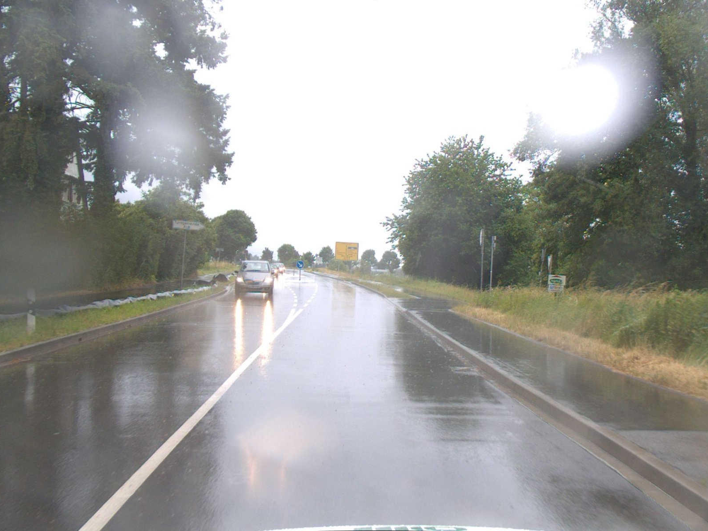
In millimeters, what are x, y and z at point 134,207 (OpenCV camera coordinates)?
(-14250, -3598, 46775)

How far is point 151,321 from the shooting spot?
18573 millimetres

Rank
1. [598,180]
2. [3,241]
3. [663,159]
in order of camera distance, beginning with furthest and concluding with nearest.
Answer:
[598,180], [663,159], [3,241]

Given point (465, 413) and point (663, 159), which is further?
point (663, 159)

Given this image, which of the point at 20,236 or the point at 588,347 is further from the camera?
the point at 20,236

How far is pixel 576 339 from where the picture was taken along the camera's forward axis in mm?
13987

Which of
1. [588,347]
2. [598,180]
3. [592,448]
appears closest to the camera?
[592,448]

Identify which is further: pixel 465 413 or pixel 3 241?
pixel 3 241

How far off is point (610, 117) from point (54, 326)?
105 ft

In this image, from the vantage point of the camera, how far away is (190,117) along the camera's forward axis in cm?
2374

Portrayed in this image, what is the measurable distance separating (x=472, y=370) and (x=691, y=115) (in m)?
26.0

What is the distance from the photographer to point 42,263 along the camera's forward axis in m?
26.3

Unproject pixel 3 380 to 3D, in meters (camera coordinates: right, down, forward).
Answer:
(-5.87, 1.84, 12.13)

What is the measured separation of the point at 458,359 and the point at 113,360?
18.4 metres

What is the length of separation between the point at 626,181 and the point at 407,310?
1622 centimetres

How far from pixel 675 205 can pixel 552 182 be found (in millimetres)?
9403

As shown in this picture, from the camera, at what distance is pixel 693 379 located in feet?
29.2

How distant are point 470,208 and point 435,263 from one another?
10806mm

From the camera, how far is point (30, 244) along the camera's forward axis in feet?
85.7

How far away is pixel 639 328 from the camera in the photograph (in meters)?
12.4

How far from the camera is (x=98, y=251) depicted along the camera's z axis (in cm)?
2615

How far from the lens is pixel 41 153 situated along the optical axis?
22786mm

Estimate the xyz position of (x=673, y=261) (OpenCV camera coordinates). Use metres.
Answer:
(15.89, -0.18, 35.17)
